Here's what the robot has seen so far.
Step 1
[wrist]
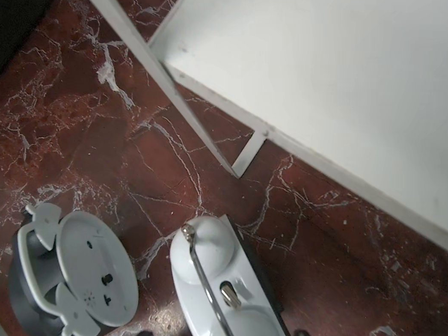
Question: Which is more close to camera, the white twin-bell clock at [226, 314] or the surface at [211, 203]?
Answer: the white twin-bell clock at [226, 314]

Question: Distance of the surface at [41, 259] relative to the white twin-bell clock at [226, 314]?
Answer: 0.117 m

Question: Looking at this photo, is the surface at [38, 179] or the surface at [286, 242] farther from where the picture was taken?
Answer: the surface at [38, 179]

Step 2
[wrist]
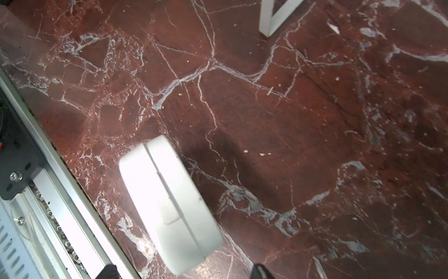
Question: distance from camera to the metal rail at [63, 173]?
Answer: 0.238 m

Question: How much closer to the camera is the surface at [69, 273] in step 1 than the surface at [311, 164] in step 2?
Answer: 0.032 m

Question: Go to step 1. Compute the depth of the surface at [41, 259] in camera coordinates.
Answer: 0.170 m

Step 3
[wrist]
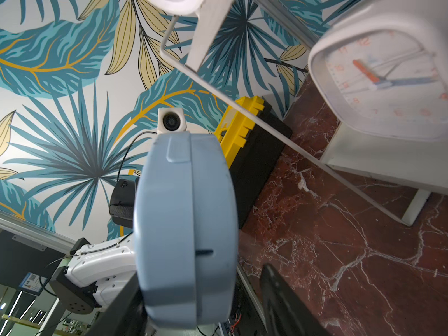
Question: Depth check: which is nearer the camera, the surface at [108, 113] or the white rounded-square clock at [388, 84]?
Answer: the white rounded-square clock at [388, 84]

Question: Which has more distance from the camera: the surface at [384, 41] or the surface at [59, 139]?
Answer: the surface at [59, 139]

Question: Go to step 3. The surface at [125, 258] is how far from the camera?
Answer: 0.324 m

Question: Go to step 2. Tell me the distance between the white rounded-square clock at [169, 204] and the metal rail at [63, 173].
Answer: 0.193 m

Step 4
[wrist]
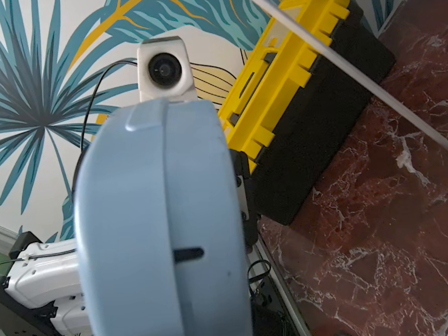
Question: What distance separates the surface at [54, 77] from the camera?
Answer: 0.614 m

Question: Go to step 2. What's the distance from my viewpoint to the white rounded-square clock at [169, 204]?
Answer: 0.131 m

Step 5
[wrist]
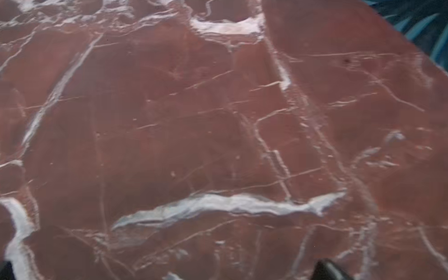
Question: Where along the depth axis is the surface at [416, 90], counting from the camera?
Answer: 0.244 m

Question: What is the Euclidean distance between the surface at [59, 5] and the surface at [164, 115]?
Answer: 0.168 m

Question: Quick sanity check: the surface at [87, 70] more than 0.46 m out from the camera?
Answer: nope

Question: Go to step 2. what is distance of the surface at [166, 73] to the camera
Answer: 0.248 m

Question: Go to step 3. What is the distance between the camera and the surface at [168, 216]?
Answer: 0.063 m

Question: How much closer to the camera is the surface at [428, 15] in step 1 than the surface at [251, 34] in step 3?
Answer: 0.578 m

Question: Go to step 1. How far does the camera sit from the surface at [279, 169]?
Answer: 0.249 m

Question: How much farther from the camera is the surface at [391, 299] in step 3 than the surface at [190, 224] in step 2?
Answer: 0.125 m

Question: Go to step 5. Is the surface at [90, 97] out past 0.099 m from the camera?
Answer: yep

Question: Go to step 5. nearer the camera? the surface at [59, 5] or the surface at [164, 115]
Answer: the surface at [164, 115]

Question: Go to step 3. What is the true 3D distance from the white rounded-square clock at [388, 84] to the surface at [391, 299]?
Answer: 0.253 m

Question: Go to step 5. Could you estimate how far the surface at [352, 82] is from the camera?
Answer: 0.244 m

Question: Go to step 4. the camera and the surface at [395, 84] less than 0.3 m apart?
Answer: nope

